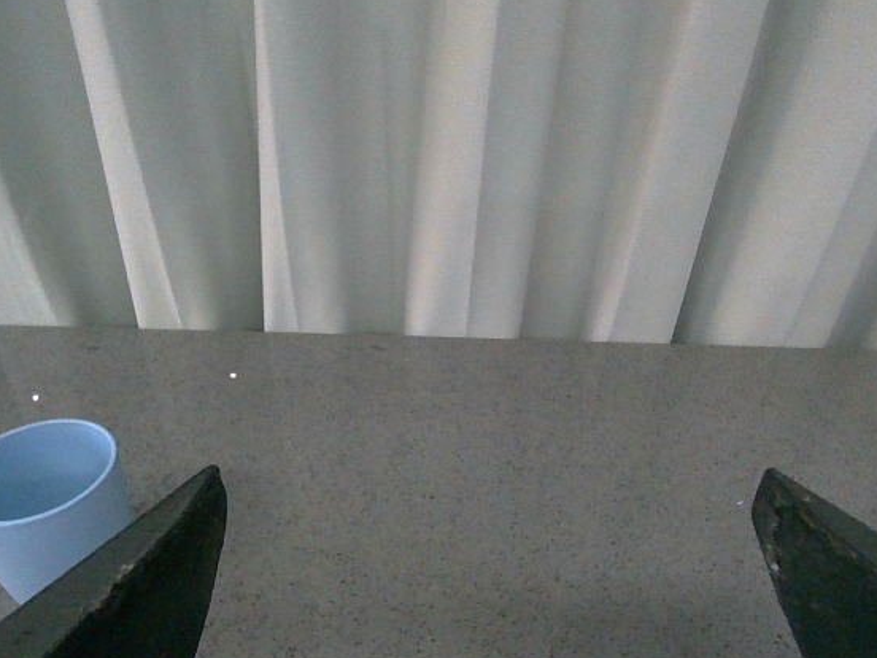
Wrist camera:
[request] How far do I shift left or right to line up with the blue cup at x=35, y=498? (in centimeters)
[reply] left 23.9 centimeters
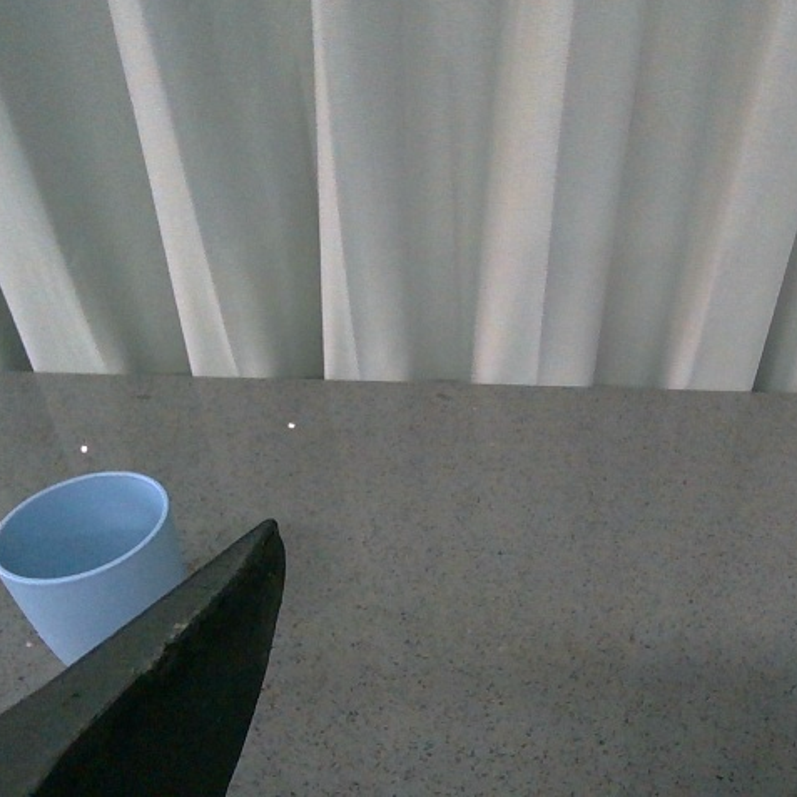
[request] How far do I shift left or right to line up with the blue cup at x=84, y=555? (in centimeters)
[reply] left 24.0 centimeters
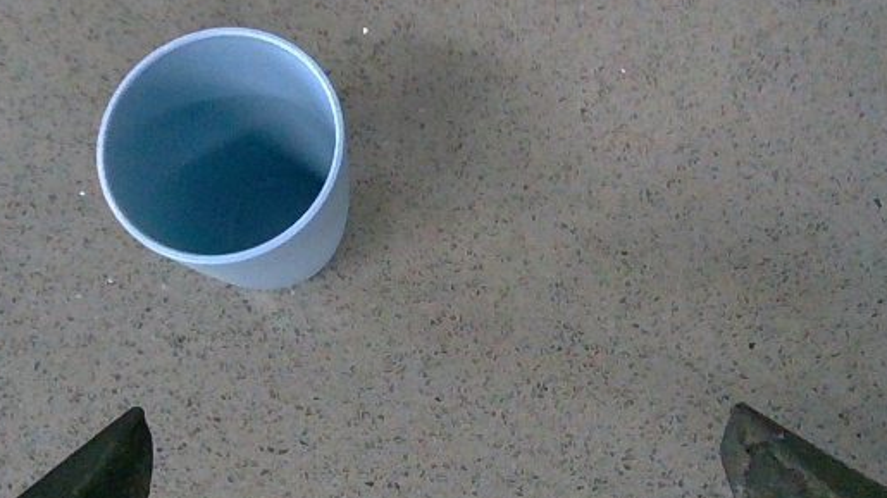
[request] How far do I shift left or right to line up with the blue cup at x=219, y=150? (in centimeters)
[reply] left 6.5 centimeters
